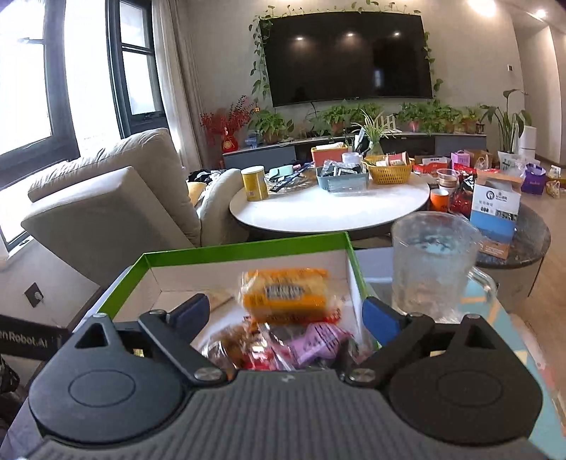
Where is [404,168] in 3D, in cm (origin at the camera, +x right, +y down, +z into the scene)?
(42.4, -24.2, 86.0)

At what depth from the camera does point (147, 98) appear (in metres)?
1.825

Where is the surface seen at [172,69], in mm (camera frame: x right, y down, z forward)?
(-991, -1445, 1794)

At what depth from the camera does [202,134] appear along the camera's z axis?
7.469ft

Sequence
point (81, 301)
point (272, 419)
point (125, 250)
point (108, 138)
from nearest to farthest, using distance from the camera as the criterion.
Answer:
point (272, 419) → point (125, 250) → point (81, 301) → point (108, 138)

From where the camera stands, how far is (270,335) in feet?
0.657

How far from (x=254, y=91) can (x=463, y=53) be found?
220.6 cm

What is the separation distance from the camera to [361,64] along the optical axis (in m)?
1.966

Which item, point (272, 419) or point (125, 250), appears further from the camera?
point (125, 250)

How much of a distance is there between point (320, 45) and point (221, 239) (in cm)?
209.7

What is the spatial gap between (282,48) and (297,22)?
31.8 centimetres

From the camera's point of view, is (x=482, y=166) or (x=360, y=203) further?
(x=482, y=166)

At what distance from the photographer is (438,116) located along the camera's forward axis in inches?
78.28

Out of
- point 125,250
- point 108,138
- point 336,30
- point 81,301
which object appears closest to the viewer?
point 125,250

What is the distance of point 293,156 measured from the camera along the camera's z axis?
2.264 meters

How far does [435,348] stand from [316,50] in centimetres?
254.4

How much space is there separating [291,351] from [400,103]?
2.600 meters

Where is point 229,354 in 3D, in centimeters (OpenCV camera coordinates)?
(-4.6, 9.5, 19.4)

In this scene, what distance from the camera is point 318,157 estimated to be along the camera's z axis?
1161mm

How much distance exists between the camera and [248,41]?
194.5 cm

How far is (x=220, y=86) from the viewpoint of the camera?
217.3 cm

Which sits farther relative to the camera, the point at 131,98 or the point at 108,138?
the point at 131,98

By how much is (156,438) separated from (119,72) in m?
2.167
